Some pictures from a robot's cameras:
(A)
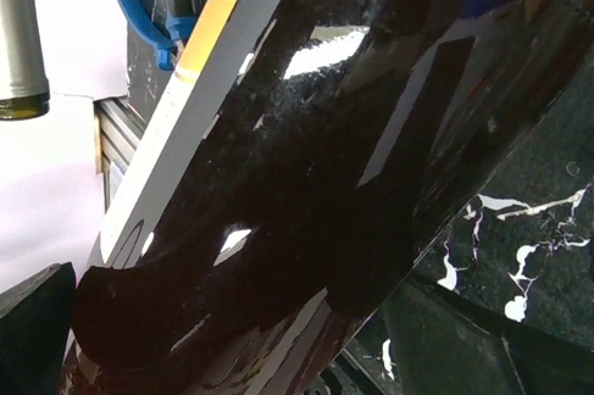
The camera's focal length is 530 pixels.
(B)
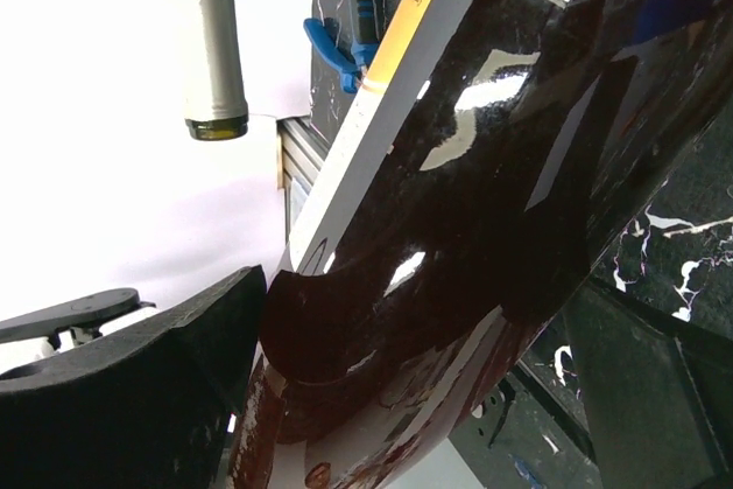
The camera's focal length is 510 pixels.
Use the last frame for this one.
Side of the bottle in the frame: right.
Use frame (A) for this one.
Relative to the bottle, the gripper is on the left.
